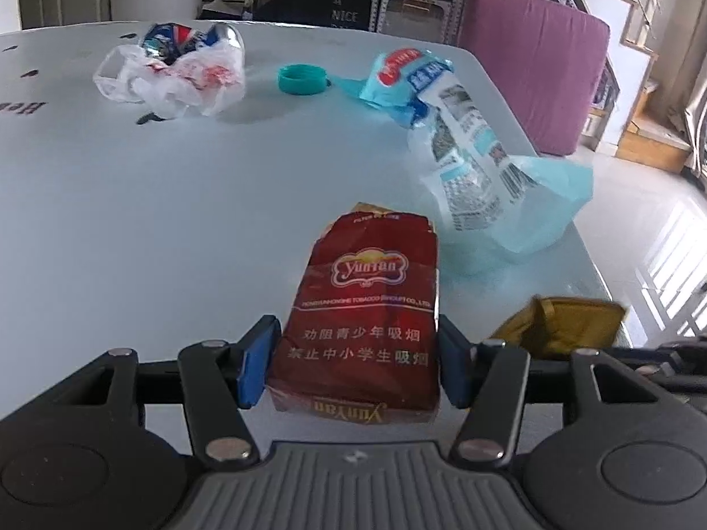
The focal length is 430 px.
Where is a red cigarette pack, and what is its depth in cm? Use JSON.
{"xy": [367, 301], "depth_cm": 13.7}
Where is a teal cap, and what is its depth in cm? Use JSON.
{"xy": [302, 79], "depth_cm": 38.5}
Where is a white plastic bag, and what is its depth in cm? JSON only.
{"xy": [173, 78], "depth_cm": 28.4}
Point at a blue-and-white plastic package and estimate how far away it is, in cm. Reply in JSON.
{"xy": [470, 152], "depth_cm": 25.6}
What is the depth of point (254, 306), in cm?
19.5
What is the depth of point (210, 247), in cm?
22.1
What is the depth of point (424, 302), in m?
0.14
